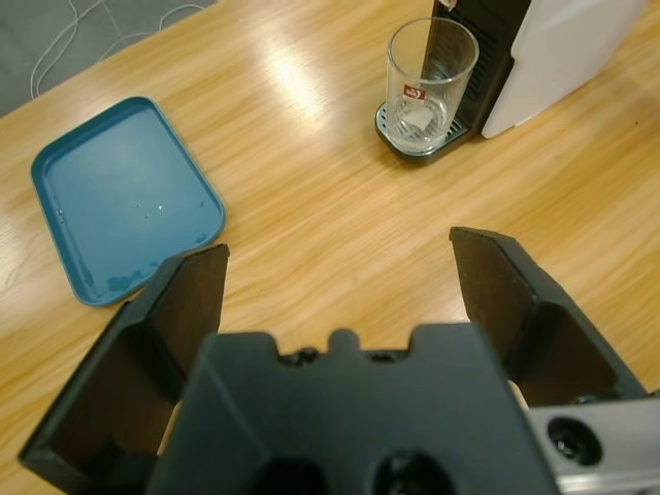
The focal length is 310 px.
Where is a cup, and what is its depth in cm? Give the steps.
Pixel: (431, 51)
Endpoints: (388, 70), (460, 99)
Size in pixels = √((460 − 388)² + (99 − 70)²) = 78 px
True size ≈ 6.7 cm
Depth = focal length × true size ÷ size in pixels = 310 × 6.7 ÷ 78 = 26.6 cm
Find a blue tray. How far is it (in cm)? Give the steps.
Pixel: (127, 200)
Endpoints: (54, 241), (190, 155)
Size in pixels = √((190 − 54)² + (241 − 155)²) = 161 px
True size ≈ 17.2 cm
Depth = focal length × true size ÷ size in pixels = 310 × 17.2 ÷ 161 = 33.1 cm
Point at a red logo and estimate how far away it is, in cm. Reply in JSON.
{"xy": [416, 93], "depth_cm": 24.9}
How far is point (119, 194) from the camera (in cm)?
34.9
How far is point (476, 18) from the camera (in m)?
0.240
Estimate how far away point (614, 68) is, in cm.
36.3
